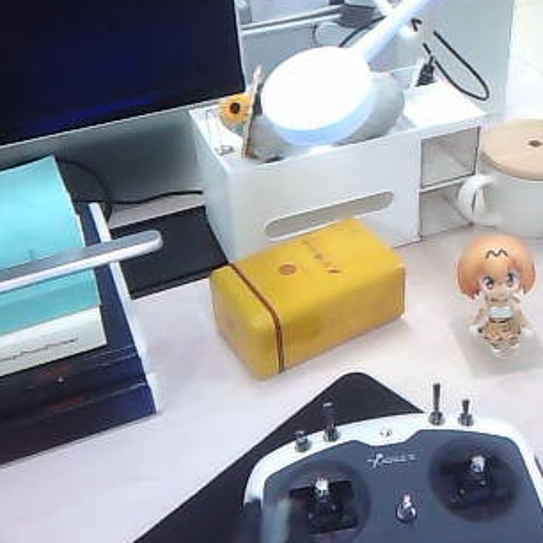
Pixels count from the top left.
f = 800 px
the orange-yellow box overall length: 153 millimeters
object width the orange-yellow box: 91 millimeters
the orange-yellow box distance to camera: 603 millimeters
